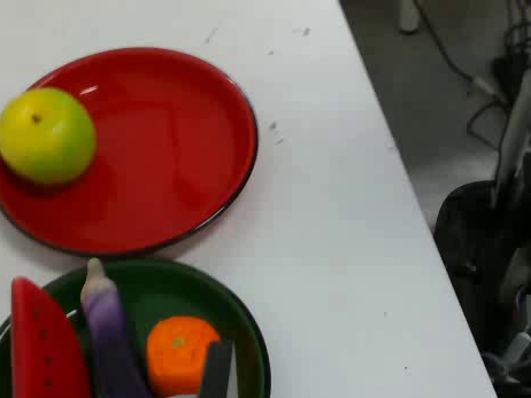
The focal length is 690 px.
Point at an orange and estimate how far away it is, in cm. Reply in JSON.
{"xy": [179, 338], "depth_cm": 50.3}
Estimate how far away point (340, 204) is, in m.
0.614
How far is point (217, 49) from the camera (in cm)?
71.9
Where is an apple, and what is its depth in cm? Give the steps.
Pixel: (45, 134)
Edges: (13, 170), (80, 104)
Size in the image = sqrt((80 - 13)^2 + (170 - 104)^2) = 94 px
Real size ≈ 8.1 cm
Distance = focal length * real size / size in the image = 690 * 8.1 / 94 = 59.5 cm
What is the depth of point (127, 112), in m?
0.667
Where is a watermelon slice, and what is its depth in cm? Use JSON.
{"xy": [45, 379], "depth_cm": 45.9}
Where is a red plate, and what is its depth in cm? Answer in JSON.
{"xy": [175, 123], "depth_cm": 65.7}
